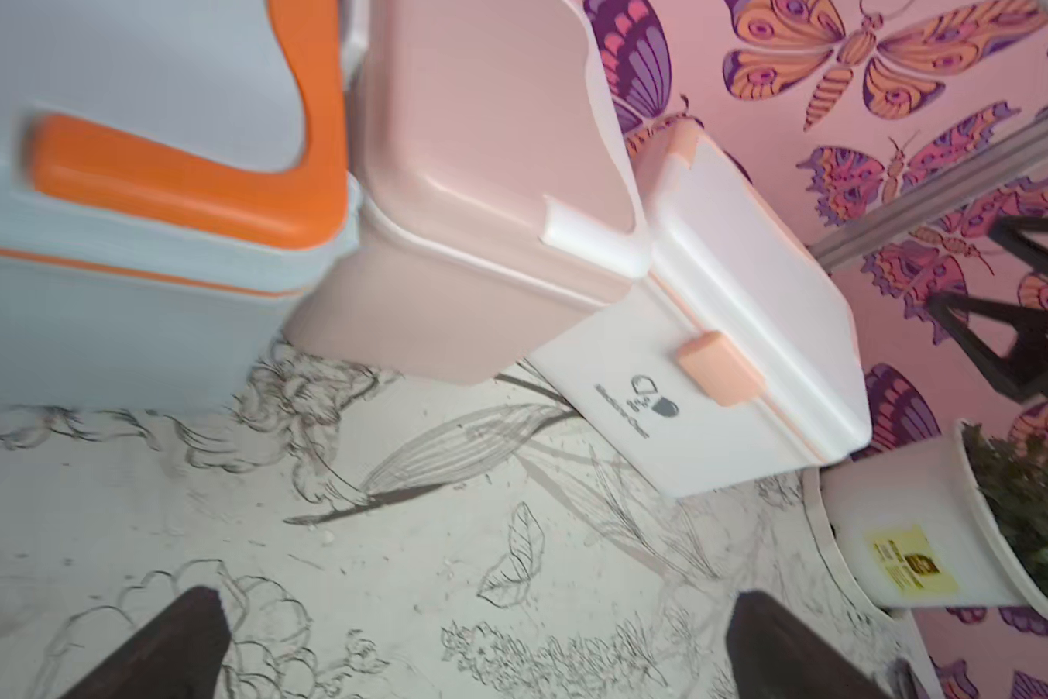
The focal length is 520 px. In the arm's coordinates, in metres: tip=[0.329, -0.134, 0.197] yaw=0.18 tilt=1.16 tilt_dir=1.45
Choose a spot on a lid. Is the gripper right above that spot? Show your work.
Lid: pixel (493, 156)
Going straight down, the gripper lands at: (232, 668)
Gap right in the image ≈ 0.025 m
Gap up in the image ≈ 0.165 m
Image right, in the arm's axes = (cos(yaw), sin(yaw)) = (cos(0.18), sin(0.18)) = (0.984, 0.179)
Image up, in the arm's axes = (-sin(yaw), cos(yaw)) = (-0.179, 0.984)
Move = gap right × image right + gap up × image up = 0.025 × (0.984, 0.179) + 0.165 × (-0.179, 0.984) = (-0.005, 0.167) m
Target = tip + move = (0.329, -0.134) + (-0.005, 0.167) = (0.324, 0.033) m
Length of the move = √((-0.005)² + 0.167²) = 0.167 m
Lined up (within 0.02 m)? 0.167 ≥ 0.02, so no
